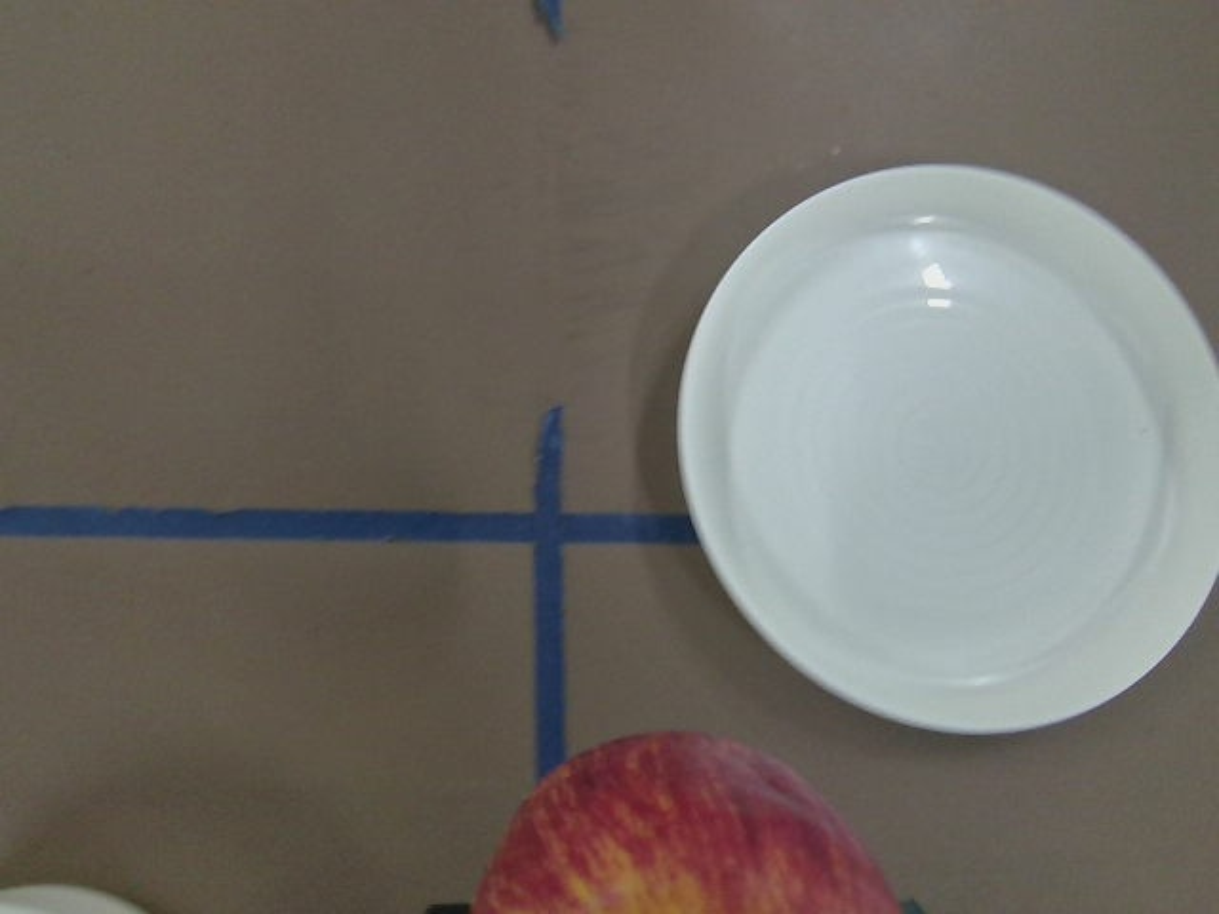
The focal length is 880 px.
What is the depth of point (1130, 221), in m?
0.32
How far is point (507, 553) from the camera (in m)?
0.29
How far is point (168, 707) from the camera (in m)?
0.28
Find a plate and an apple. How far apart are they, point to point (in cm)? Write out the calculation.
Plate: pixel (949, 398), depth ≈ 30.2 cm
Apple: pixel (658, 823), depth ≈ 13.7 cm
Difference across the image ≈ 13.3 cm
Depth difference = 30.2 − 13.7 = 16.5 cm
Total distance = √(difference across the image² + depth difference²) = √(13.3² + 16.5²) = 21.2 cm
